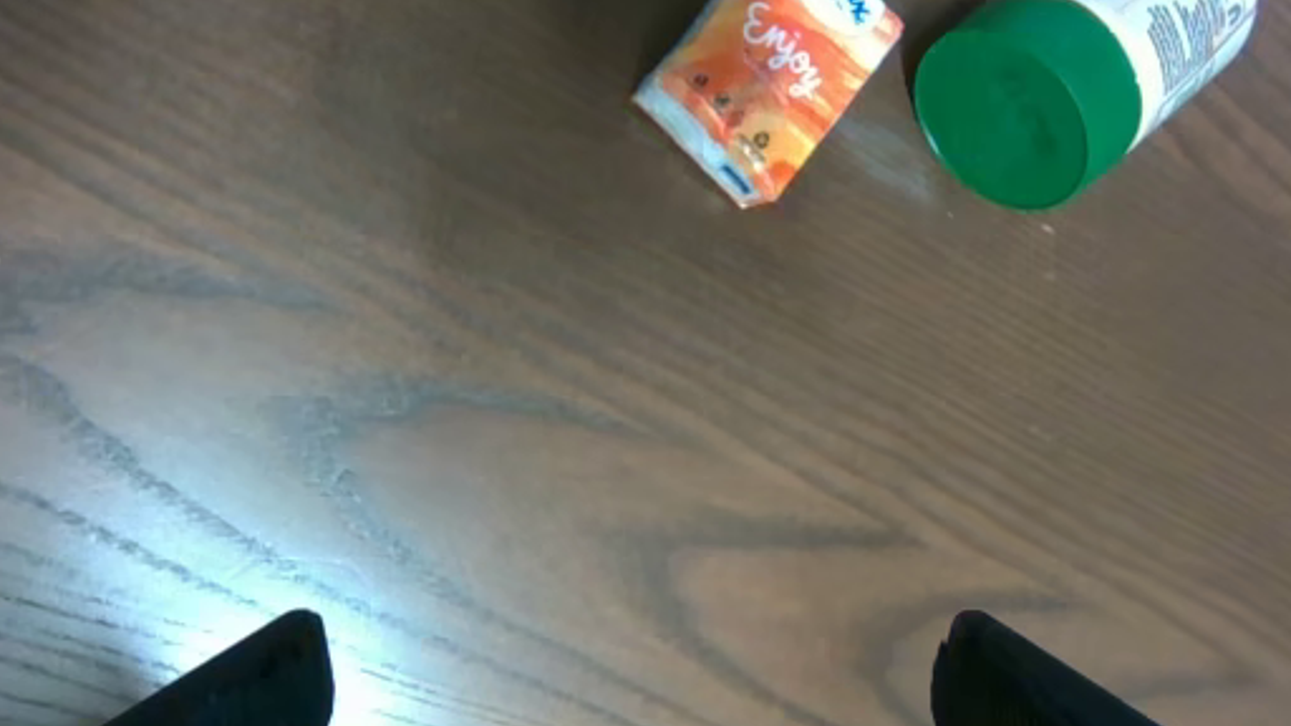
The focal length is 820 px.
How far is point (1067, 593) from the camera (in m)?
0.320
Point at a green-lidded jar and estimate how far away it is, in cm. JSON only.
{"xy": [1090, 49], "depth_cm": 23.1}
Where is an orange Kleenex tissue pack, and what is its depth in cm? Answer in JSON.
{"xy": [750, 92], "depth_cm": 23.7}
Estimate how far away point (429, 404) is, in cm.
24.5
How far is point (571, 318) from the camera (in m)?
0.257
